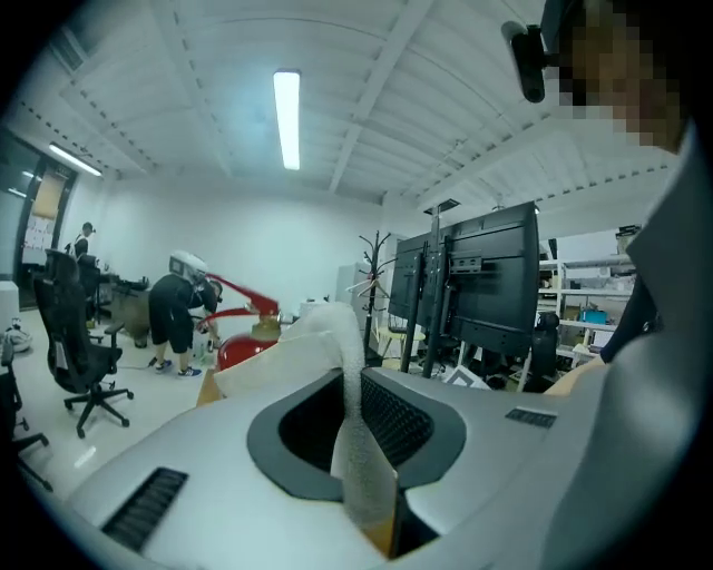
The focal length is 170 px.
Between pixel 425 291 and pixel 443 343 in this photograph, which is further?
pixel 443 343

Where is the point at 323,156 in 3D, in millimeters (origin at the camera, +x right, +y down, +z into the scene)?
(-371, -1679, 1984)

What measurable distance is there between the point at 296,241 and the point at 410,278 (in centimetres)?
182.6

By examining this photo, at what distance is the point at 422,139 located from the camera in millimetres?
1475

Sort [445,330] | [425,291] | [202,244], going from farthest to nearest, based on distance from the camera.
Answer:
[202,244], [425,291], [445,330]

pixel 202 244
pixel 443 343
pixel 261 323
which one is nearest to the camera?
pixel 261 323

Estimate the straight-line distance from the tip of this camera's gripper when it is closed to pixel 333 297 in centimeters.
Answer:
250.4

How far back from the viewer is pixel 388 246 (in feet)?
9.020

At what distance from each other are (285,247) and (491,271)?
243.4cm

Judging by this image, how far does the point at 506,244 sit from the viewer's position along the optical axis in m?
0.620

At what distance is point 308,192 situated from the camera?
8.268 ft

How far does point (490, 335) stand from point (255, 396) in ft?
2.994

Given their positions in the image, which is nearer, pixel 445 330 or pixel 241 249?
pixel 445 330

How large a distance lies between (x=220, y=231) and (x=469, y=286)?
9.957 ft

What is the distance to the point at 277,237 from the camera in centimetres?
237.5

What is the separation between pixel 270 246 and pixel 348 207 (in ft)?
4.613

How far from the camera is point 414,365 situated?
2511 millimetres

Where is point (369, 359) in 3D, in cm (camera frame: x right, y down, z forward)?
(19.2, 83.9, 165.4)

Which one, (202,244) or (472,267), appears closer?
(472,267)

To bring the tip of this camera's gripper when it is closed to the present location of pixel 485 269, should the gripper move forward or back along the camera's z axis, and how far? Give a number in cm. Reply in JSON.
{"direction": "forward", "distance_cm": 60.7}

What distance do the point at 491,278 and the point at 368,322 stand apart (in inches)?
40.00

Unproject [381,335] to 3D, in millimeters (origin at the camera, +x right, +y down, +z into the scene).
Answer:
(400, 742, 2114)

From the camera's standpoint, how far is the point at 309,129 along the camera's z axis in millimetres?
1516

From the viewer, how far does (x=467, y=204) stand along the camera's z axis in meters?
2.552

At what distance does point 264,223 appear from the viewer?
2320mm

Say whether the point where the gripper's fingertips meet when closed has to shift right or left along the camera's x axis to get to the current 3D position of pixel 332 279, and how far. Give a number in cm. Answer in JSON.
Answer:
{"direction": "left", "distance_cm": 29.3}

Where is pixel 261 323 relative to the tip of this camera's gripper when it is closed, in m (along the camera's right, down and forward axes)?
(-0.127, 0.006, 0.094)
